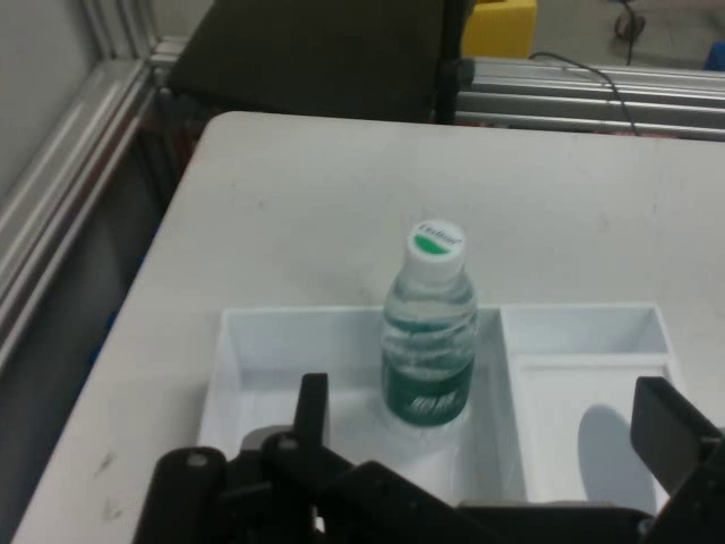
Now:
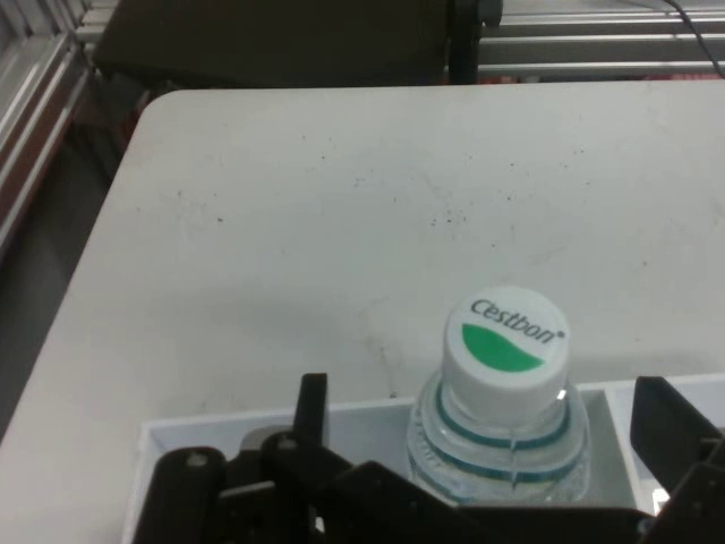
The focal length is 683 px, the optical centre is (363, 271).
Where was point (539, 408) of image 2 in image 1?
[448, 274]
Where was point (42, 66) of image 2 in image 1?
[123, 83]
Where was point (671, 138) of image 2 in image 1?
[583, 174]
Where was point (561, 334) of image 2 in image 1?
[460, 241]
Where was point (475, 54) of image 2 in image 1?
[453, 104]
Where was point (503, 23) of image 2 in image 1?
[475, 81]
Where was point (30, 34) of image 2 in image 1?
[114, 57]
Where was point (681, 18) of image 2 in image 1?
[612, 89]
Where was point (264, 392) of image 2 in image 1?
[290, 316]
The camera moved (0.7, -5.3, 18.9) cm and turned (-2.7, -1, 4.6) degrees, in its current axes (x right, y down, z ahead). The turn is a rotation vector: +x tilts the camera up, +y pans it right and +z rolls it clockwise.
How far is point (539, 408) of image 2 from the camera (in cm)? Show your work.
Same point in image 1: (448, 274)
Lens distortion: small
Corrected for the turn = (448, 274) rotated by (2.7, 1, -4.6) degrees = (459, 234)
Parallax in y = 234 - 408 = -174 px
Pixels from centre = 234 - 271 = -37 px
Depth = (focal length × move down - pixels from centre × move ahead) / parallax = (683 × (-5.3) - (-37) × 18.9) / (-174) = (-3619.9 - (-699.3)) / (-174) = -2920.6 / (-174) = 16.8 cm
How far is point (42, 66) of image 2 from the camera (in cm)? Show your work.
Same point in image 1: (123, 83)
Lens distortion: small
Corrected for the turn = (123, 83) rotated by (2.7, 1, -4.6) degrees = (117, 69)
Parallax in x = 117 - 42 = 75 px
Pixels from centre = 117 - 363 = -246 px
Depth = (focal length × move right - pixels from centre × move ahead) / parallax = (683 × 0.7 - (-246) × 18.9) / 75 = (478.1 - (-4649.4)) / 75 = 5127.5 / 75 = 68.4 cm
